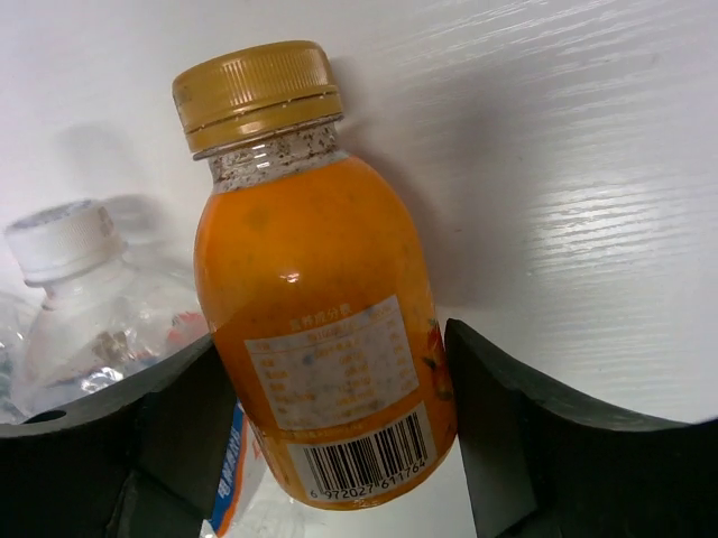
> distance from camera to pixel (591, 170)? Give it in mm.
132 mm
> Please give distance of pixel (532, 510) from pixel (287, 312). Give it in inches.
2.3 in
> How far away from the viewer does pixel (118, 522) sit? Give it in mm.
70 mm
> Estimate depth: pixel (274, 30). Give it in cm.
13.2 cm
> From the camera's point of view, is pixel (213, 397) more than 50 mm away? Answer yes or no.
yes
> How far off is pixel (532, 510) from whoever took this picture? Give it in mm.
71 mm
